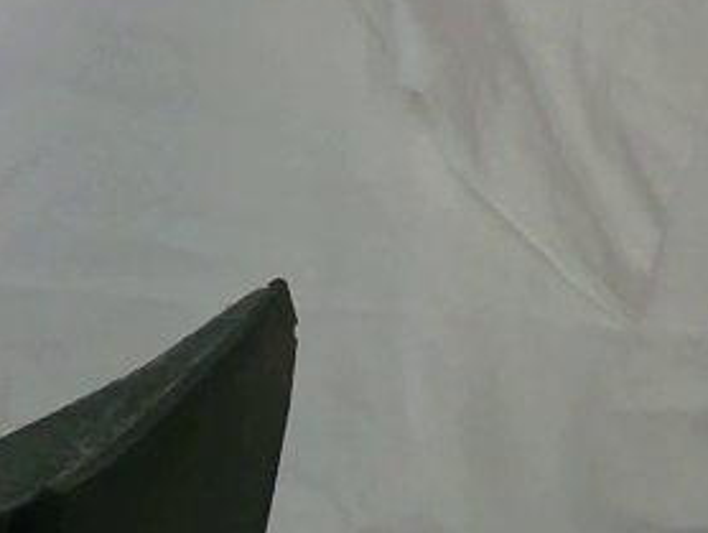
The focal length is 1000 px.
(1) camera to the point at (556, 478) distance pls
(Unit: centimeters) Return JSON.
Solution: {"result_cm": 32.9}
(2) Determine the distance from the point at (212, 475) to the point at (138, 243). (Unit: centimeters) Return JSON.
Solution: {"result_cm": 23.0}
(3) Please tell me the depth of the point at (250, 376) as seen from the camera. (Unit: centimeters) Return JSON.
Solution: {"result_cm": 13.0}
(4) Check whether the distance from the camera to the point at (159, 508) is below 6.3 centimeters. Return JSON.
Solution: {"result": false}
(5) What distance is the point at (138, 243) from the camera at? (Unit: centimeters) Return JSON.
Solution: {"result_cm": 33.8}
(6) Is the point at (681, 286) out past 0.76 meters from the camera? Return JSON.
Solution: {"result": false}
